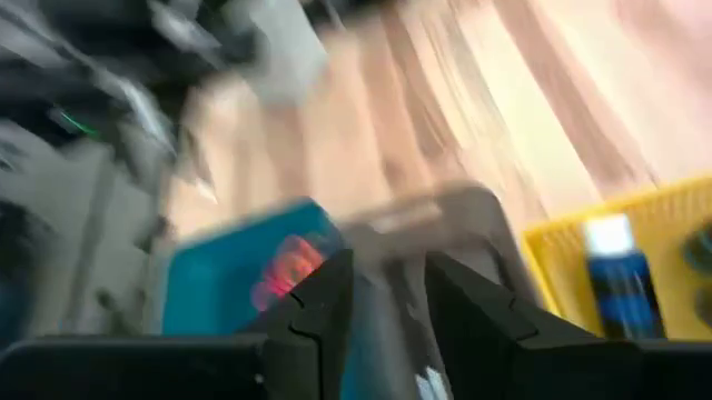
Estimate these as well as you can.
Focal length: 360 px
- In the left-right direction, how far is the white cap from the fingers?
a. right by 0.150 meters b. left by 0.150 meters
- a. right by 0.150 meters
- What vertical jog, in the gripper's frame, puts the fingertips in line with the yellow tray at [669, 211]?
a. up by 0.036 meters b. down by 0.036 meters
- b. down by 0.036 meters
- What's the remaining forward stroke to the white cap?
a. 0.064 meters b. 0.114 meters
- b. 0.114 meters
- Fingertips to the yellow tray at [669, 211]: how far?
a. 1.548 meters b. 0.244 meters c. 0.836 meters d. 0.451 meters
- b. 0.244 meters
